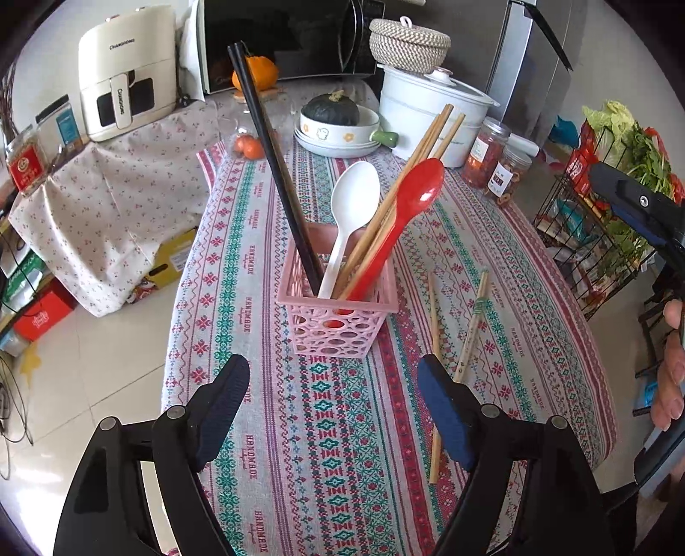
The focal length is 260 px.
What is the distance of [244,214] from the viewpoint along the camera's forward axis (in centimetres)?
34.2

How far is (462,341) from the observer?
0.862 ft

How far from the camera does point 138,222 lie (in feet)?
1.614

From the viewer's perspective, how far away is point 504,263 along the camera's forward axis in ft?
1.116

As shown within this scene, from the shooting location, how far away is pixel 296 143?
1.555 ft

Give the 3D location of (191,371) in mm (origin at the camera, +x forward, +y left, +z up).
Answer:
(218, 138, -79)

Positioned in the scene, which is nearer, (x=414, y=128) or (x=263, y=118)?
(x=263, y=118)

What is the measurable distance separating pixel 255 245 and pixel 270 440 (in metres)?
0.220

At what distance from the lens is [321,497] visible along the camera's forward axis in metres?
0.167

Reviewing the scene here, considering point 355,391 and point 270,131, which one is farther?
point 355,391

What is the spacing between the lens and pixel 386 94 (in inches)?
15.89

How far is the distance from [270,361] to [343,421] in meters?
0.087

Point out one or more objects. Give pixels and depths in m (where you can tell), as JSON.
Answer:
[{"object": "wire rack", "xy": [600, 214]}, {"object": "white spoon", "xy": [353, 205], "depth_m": 0.193}, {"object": "pink perforated utensil basket", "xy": [338, 319], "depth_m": 0.183}, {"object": "red spoon", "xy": [411, 201], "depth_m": 0.166}]

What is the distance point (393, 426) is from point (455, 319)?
0.467ft

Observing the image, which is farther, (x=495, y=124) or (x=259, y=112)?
(x=495, y=124)

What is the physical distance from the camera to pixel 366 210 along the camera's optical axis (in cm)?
19.3

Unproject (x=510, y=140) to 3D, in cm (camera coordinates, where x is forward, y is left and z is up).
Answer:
(44.8, -42.0, 35.6)

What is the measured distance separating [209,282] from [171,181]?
1.358 ft
